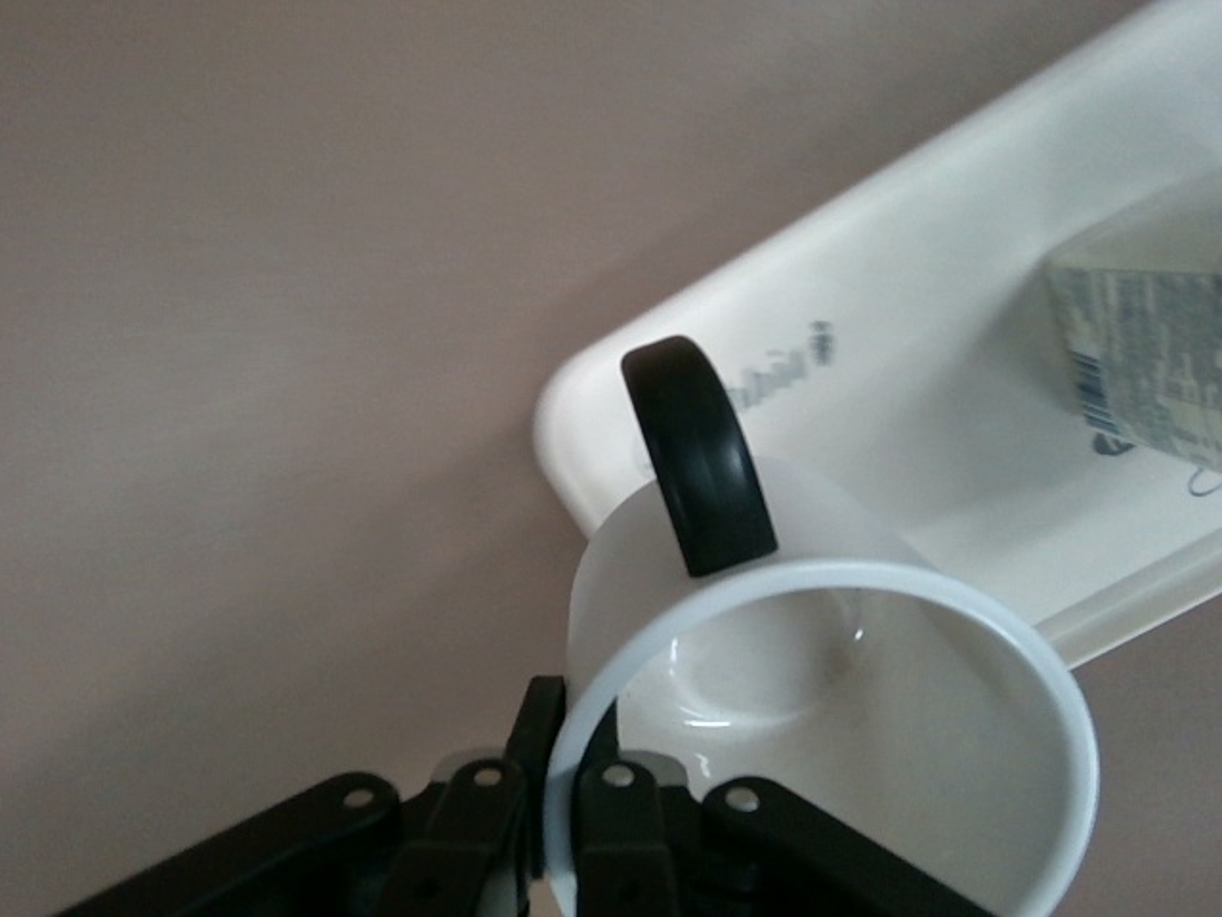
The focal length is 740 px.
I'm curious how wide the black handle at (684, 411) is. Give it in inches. 0.6 inches wide.
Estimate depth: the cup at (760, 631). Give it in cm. About 20.4 centimetres.
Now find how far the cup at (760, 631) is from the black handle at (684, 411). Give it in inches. approx 4.3 inches
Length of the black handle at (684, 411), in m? That's around 0.038 metres.
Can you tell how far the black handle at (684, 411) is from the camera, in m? Estimated at 0.115 metres.
